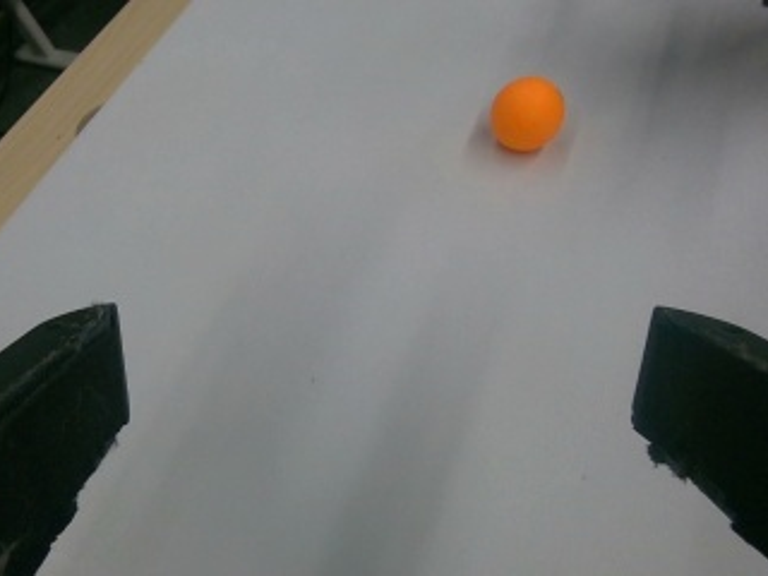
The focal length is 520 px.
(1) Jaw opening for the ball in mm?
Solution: 41
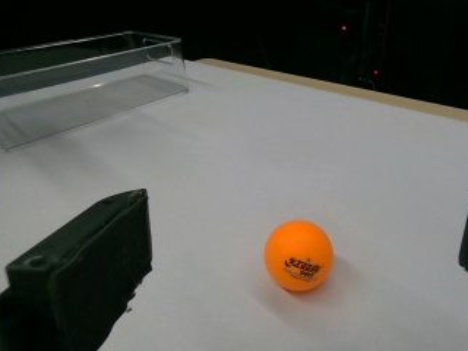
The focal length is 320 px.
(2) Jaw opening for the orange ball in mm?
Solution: 38
